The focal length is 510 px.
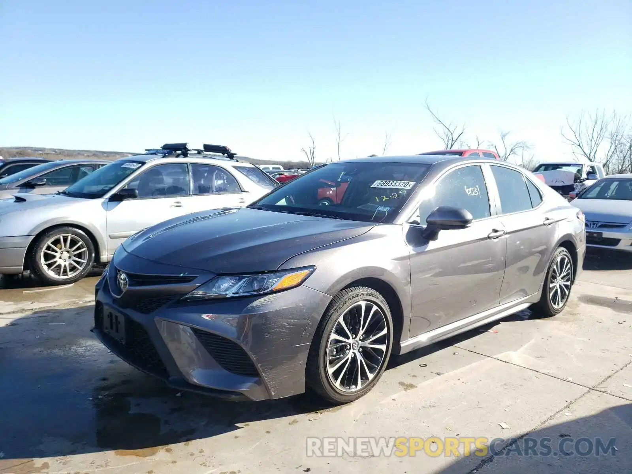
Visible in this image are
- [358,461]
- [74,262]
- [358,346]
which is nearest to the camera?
[358,461]

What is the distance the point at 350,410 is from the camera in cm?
318

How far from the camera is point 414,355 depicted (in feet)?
13.5

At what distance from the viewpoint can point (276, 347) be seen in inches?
109

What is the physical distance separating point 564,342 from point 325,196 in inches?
97.8

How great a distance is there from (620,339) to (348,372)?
2.91 meters

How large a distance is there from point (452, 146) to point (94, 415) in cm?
3464

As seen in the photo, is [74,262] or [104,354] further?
[74,262]

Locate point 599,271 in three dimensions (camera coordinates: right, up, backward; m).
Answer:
(4.30, -0.52, -7.80)

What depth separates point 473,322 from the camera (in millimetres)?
4031

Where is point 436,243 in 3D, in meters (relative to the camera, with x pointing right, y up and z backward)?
(0.85, -0.05, -3.62)

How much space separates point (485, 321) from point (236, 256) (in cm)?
228

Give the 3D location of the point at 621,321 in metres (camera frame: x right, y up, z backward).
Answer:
(3.08, -0.85, -5.20)

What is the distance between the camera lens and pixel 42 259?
20.0 ft

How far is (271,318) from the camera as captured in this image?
8.98 feet

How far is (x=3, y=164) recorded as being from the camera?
1212 cm

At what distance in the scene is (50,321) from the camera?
475 centimetres

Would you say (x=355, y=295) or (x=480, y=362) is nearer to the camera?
(x=355, y=295)

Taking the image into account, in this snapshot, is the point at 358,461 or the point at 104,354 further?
the point at 104,354

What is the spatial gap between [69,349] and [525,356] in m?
3.66

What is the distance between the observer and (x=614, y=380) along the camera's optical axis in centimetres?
373

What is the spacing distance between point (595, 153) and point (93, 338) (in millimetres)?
47415

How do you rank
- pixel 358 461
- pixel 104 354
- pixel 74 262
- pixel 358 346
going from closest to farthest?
pixel 358 461, pixel 358 346, pixel 104 354, pixel 74 262
